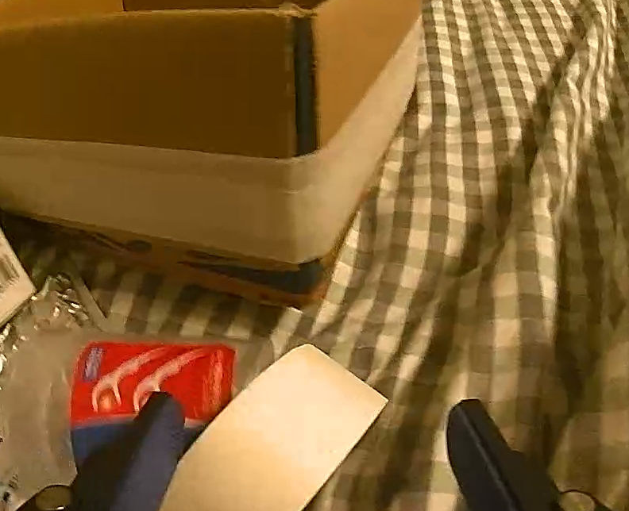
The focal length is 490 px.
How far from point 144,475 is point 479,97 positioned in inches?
10.16

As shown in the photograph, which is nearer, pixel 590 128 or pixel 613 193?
pixel 613 193

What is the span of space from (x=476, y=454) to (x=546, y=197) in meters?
0.154

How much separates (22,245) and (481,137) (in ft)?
0.784

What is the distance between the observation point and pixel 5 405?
0.547 ft

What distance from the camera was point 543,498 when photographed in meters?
0.072

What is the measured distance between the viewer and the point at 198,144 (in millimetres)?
130

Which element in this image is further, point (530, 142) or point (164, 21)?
point (530, 142)

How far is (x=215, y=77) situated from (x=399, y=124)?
0.162 meters

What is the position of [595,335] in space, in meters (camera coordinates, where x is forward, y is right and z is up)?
(0.169, 0.111, -0.030)

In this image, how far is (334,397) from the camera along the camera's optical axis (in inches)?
5.58

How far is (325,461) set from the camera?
0.130 m

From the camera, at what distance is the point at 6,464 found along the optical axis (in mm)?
148

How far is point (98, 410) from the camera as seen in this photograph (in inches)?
5.51

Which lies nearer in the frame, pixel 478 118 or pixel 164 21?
pixel 164 21

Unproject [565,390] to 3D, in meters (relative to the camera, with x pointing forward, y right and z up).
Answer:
(0.160, 0.093, -0.049)

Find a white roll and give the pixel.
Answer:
(269,458)

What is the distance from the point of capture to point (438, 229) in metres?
0.215
